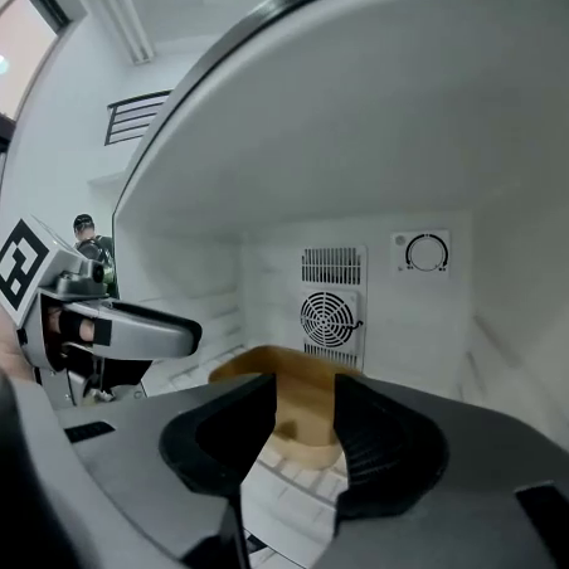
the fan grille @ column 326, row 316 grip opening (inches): 3.0
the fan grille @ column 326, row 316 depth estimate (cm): 25.0
